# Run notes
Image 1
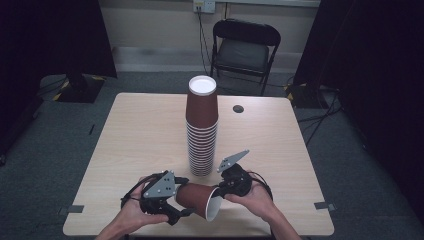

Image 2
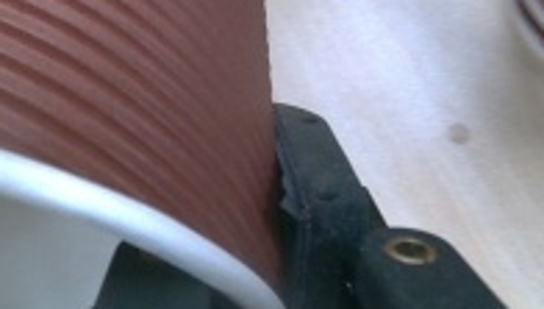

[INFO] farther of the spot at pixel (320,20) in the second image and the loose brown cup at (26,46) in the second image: spot at pixel (320,20) in the second image
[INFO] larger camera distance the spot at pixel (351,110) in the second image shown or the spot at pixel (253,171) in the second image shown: spot at pixel (351,110) in the second image shown
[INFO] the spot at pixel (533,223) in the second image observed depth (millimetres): 181
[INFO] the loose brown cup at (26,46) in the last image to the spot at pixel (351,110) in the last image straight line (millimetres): 148
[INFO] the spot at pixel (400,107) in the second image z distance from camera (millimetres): 198
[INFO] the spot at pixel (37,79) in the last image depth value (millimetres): 60
